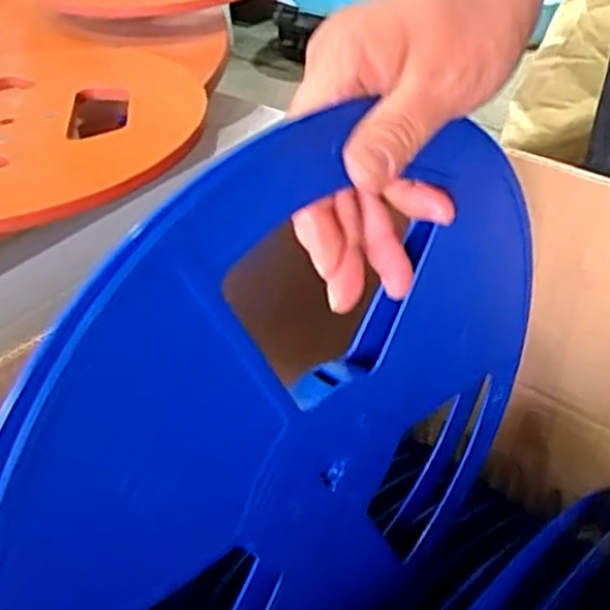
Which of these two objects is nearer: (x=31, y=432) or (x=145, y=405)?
(x=31, y=432)

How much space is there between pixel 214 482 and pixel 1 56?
0.637 meters

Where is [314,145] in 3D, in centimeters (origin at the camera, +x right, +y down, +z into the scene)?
(0.4, -5.4, 26.1)

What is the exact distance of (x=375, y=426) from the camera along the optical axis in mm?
358

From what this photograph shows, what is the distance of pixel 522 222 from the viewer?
0.387m

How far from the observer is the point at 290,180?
0.258 m

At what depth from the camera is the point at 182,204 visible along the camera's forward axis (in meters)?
0.228

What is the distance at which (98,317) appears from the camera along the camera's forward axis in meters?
0.216

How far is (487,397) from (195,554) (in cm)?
22.0

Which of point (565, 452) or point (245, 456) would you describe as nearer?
point (245, 456)

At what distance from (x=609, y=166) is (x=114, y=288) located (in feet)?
1.395

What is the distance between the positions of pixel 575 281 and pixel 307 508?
0.835ft

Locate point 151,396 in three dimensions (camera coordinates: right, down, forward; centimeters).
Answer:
(-4.9, 3.0, 24.3)

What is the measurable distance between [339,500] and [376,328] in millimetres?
87

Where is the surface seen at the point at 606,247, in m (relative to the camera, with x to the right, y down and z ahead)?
(0.188, -0.036, 0.467)

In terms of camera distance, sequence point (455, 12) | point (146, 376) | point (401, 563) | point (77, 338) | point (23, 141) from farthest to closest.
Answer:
1. point (23, 141)
2. point (401, 563)
3. point (455, 12)
4. point (146, 376)
5. point (77, 338)

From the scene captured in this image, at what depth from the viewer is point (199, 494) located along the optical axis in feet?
0.920

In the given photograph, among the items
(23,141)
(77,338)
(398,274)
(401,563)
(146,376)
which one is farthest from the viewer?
(23,141)

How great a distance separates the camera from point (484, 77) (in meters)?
0.277

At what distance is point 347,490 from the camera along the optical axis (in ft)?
1.186

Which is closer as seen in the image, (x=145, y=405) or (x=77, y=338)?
(x=77, y=338)

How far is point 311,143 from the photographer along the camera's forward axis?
0.855 ft

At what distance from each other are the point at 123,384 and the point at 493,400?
0.904 feet
